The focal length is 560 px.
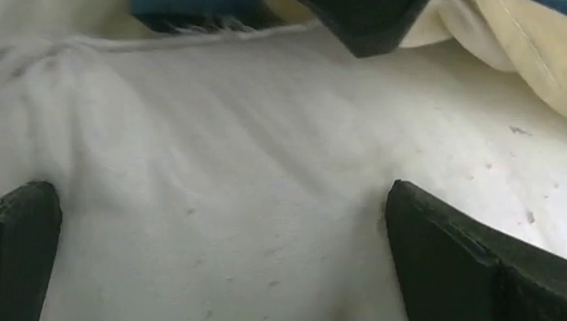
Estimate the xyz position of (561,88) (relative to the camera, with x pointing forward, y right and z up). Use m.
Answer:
(0.166, 0.080, 0.021)

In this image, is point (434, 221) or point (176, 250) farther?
point (176, 250)

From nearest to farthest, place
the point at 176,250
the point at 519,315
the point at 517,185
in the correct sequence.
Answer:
1. the point at 519,315
2. the point at 176,250
3. the point at 517,185

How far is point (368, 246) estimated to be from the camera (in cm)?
14.8

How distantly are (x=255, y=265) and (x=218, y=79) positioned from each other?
0.171 feet

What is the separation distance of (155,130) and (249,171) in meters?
0.028

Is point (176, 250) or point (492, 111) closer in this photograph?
point (176, 250)

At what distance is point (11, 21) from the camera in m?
0.237

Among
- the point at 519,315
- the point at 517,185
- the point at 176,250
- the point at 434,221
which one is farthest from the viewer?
the point at 517,185

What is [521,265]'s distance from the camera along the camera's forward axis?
0.297ft

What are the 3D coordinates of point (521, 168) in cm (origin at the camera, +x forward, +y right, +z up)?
(16.7, 6.8, -0.2)

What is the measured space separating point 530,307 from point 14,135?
0.127m

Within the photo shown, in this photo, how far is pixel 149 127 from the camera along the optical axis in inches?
5.87

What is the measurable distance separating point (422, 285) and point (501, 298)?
0.122ft

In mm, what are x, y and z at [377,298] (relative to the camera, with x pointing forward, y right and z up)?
(146, 23, -35)

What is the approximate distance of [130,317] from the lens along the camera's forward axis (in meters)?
0.143

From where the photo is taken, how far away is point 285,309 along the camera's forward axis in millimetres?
144

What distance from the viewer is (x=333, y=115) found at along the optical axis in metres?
0.157

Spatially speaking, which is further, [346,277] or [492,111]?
[492,111]

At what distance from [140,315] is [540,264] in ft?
0.310

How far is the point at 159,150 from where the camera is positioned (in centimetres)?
14.8

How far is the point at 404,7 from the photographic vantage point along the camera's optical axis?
0.132 m

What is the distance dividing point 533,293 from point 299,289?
7.3 centimetres
